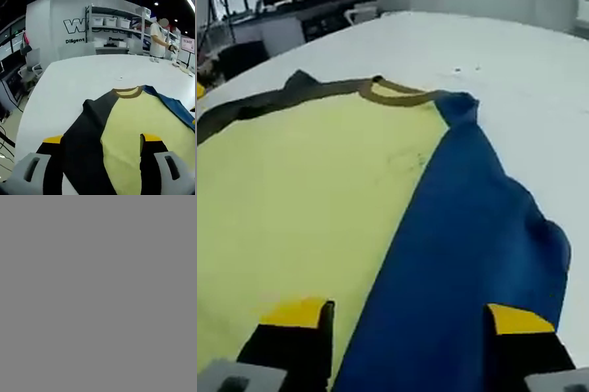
Relative to the camera, the blue sleeve at pixel (471,244) sits at a depth of 17.4cm.
Relative to the camera, the surface at (216,261) sits at a depth of 18.5cm.
Relative to the camera, the surface at (455,271) sits at a depth of 16.2cm.
Relative to the camera, the surface at (380,213) sits at a depth of 21.0cm.
